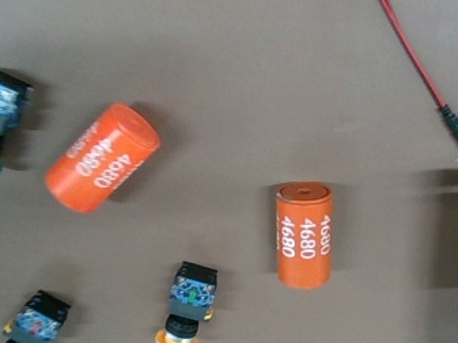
In this image, is the orange cylinder near (120, 140) narrower than 20 mm?

no

What is the length of the orange cylinder near (120, 140) at its widest or tallest, whichever is longer?

88 mm

From where this photo was taken, how far away is the orange cylinder near (120, 140)?

385 mm

